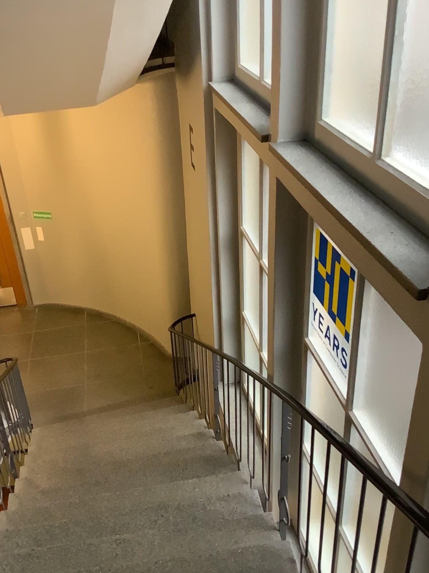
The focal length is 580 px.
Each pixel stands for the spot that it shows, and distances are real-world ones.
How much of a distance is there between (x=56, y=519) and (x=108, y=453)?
1.16 meters

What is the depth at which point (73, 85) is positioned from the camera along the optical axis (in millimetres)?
4233

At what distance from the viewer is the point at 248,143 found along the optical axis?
342 cm

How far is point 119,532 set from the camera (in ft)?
10.6

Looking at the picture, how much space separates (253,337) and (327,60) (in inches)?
106

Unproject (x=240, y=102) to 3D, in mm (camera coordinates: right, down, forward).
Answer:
(164, -1176, 3719)

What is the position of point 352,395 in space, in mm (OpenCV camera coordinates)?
(684, 540, 2899)

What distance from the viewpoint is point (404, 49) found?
76.3 inches

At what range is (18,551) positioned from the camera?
10.1 ft

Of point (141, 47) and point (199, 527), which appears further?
point (141, 47)

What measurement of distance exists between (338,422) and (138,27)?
2628 mm

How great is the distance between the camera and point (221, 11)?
4.13 meters

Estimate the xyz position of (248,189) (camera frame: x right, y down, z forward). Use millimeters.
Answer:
(269, -767, 4626)

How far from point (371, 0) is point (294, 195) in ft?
2.75

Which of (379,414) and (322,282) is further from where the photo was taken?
(322,282)

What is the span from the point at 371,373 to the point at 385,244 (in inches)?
37.6

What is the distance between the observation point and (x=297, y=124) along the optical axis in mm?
2876

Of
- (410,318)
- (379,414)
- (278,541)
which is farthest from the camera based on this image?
(278,541)

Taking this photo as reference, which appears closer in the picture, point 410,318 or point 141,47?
point 410,318

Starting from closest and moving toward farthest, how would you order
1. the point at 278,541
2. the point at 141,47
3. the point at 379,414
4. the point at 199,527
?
the point at 379,414, the point at 278,541, the point at 199,527, the point at 141,47

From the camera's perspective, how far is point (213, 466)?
4.18m

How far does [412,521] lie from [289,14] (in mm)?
2169

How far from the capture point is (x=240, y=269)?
4966mm
